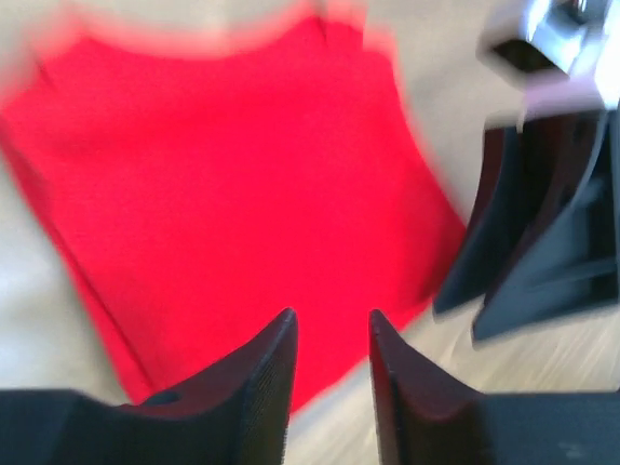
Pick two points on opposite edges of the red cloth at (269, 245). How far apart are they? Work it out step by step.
True size: about 20.5 cm
Edge pixels: (172, 57), (338, 379)
Apparent size = sqrt((338 - 172)^2 + (379 - 57)^2) = 362 px
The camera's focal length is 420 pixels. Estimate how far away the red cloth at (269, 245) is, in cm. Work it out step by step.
Distance = focal length * true size / apparent size = 420 * 20.5 / 362 = 23.8 cm
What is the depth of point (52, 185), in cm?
18.8
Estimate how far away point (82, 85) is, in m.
0.198
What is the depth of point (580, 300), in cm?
21.9
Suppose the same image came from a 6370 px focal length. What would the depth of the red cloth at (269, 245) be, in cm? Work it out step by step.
Distance = focal length * true size / apparent size = 6370 * 20.5 / 362 = 360.7 cm
